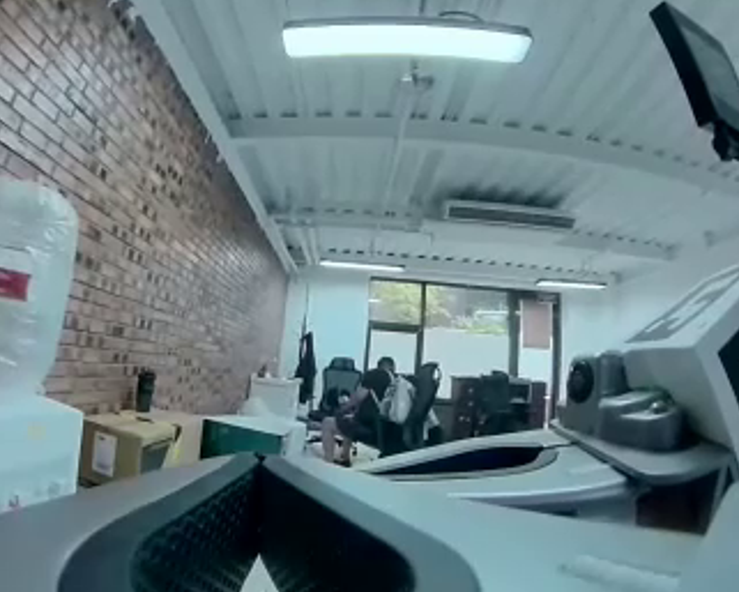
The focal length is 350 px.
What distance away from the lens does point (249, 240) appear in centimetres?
321.3

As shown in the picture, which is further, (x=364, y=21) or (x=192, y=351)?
(x=192, y=351)

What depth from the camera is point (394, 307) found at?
504.9 cm

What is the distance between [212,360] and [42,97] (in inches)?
83.07

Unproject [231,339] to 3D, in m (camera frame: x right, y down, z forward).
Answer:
(-1.188, 0.393, 2.857)

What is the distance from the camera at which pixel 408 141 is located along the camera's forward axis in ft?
8.521

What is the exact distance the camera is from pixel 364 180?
3543 mm

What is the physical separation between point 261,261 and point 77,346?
2.823 metres

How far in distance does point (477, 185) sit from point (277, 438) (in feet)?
10.180

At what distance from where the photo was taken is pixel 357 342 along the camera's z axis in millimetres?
4883

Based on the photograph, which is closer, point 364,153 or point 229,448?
point 229,448

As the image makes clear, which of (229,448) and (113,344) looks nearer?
(113,344)

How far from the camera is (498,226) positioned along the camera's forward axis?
3.594 meters

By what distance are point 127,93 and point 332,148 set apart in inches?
80.54

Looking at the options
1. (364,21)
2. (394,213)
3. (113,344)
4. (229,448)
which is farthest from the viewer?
(394,213)

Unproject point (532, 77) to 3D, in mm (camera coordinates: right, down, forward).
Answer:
(1172, -1419, 2162)

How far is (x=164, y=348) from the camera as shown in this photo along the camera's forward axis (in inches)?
65.00

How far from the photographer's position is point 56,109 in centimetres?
72.8

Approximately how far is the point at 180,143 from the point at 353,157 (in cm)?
179.7

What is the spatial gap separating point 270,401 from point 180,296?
7.025 feet

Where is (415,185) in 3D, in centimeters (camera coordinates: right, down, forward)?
(50.1, -112.7, 362.0)

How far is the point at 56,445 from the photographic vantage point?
1.545 ft

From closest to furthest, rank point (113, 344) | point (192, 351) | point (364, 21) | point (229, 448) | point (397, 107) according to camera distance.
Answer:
1. point (113, 344)
2. point (364, 21)
3. point (229, 448)
4. point (192, 351)
5. point (397, 107)
